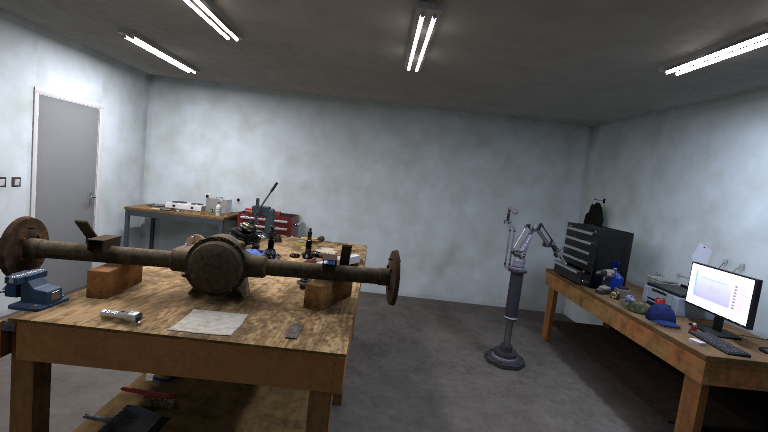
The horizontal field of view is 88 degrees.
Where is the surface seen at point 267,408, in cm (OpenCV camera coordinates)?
(-62.3, 103.0, 213.7)

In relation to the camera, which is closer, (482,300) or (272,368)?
(272,368)

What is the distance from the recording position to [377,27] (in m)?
2.700

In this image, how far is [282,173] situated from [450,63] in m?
2.932

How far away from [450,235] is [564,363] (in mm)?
2151

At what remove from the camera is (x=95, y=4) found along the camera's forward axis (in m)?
2.889

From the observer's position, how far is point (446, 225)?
549.5cm

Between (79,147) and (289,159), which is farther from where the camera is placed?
(289,159)

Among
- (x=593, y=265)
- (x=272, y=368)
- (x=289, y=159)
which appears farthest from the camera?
(x=289, y=159)

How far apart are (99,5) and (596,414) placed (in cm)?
478.3

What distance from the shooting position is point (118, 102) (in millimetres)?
4728

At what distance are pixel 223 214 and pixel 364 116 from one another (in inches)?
88.10

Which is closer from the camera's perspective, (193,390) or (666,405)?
(193,390)

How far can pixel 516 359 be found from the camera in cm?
372.4

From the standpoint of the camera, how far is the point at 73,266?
4.313 metres

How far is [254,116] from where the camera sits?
210.02 inches

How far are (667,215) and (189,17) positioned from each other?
4488mm

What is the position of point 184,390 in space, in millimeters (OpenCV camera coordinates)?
(-1105, 966, 2213)

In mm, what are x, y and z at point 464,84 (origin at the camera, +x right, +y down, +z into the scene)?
(791, -1293, 3929)

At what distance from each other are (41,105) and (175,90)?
177.6 cm

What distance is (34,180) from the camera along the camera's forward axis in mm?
3686

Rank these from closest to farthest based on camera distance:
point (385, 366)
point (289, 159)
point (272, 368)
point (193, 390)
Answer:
point (272, 368) → point (193, 390) → point (385, 366) → point (289, 159)

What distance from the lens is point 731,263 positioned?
3.097 metres
